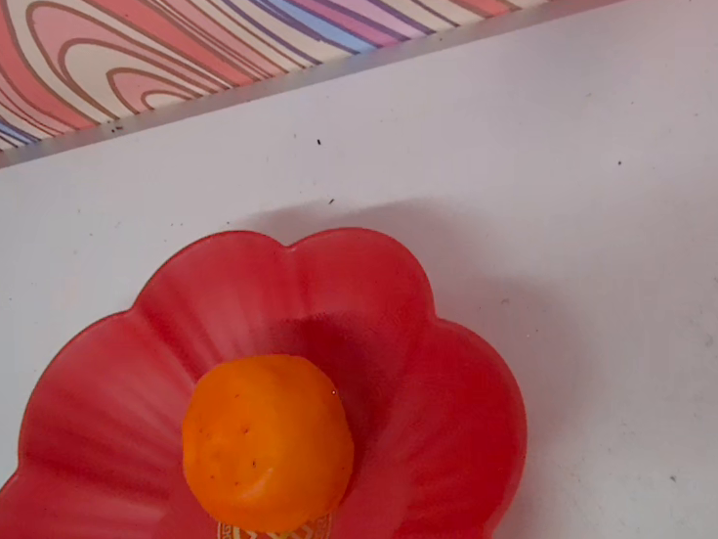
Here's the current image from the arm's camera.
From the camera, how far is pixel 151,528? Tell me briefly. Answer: Somewhere near 33.3 centimeters.
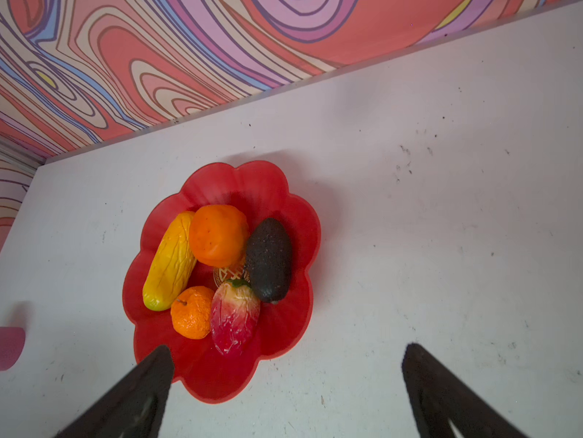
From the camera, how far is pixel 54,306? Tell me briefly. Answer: Somewhere near 40.8 centimeters.
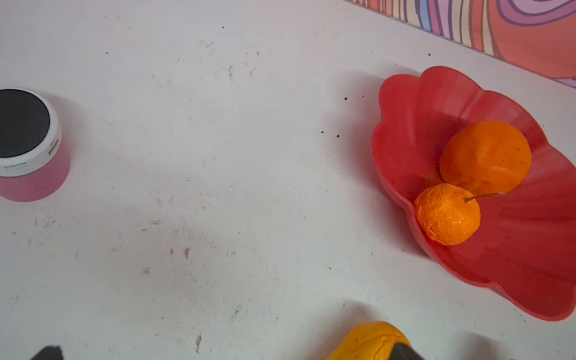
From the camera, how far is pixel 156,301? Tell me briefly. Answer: Somewhere near 23.9 centimeters.
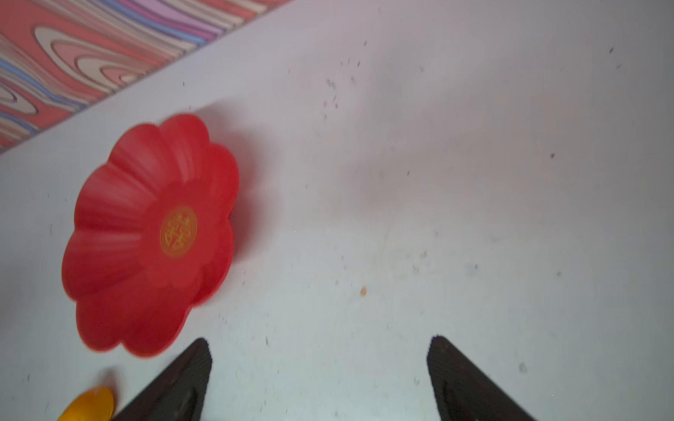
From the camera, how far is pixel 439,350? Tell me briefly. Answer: Somewhere near 9.1 centimeters.
